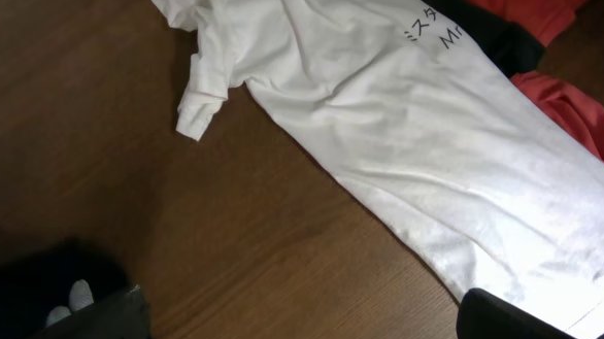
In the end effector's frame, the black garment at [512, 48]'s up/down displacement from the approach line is 2.2 in up.
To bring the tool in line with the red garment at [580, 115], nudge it right.
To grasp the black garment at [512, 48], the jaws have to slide right.
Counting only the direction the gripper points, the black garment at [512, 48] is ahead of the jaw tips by 10.6 in.
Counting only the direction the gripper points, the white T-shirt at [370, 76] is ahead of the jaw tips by 9.8 in.
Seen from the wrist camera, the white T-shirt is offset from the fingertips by 2.4 in right.
